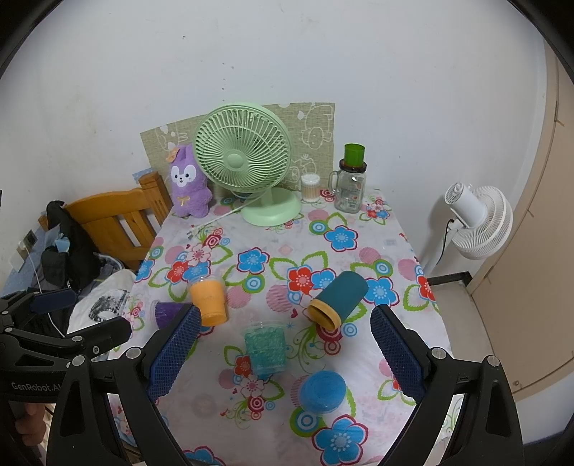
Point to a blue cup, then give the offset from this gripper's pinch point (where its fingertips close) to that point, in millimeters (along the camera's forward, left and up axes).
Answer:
(323, 391), offset (105, -47, -149)

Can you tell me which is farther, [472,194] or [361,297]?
[472,194]

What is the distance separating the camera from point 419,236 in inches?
33.77

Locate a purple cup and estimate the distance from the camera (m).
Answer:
(167, 314), 0.344 m

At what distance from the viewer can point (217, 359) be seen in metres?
0.344

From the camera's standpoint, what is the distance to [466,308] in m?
1.032

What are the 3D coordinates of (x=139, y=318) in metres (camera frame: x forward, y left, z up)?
(0.402, 0.332, -0.168)

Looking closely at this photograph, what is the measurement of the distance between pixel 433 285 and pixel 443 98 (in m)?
1.142

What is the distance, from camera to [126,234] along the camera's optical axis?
802mm

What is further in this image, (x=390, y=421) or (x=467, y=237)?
(x=467, y=237)

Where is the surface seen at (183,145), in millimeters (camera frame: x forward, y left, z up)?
(573, 310, 303)

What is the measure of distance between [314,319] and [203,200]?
0.460 m

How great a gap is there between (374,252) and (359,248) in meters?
0.038

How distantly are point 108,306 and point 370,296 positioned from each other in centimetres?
75.4

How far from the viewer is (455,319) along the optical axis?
39.58 inches

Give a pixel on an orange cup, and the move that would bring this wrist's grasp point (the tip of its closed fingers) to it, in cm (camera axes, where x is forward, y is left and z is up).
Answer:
(210,299), offset (24.3, 13.6, -6.2)

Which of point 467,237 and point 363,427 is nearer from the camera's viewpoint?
point 363,427

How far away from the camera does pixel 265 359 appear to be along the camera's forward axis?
0.293 m

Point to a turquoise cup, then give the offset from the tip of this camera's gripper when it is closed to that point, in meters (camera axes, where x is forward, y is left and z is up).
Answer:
(266, 351), offset (0.169, 0.030, -0.121)

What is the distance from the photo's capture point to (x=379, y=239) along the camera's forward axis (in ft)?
1.704

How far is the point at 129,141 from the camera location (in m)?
0.537
